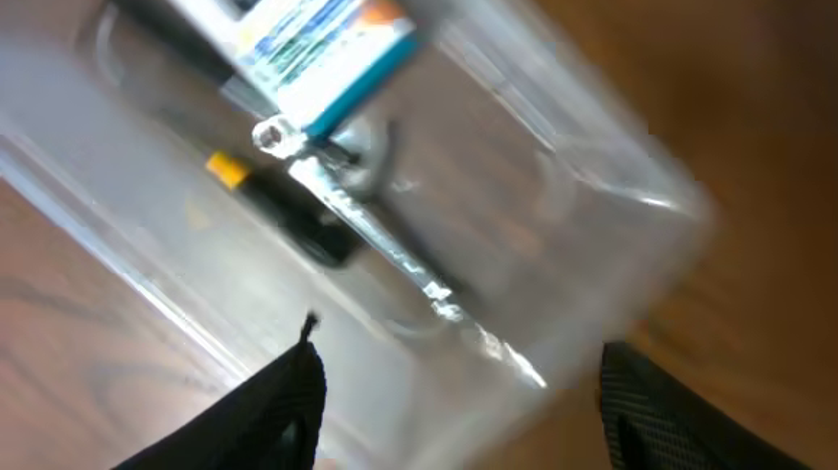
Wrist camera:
> Would the horizontal pixel coordinate of the centre be smaller than that of the container at pixel [637, 210]?
Yes
> Drag the container at pixel [637, 210] horizontally toward the nearest side edge of the frame. Which of its sides is at the front, left or right?
Right
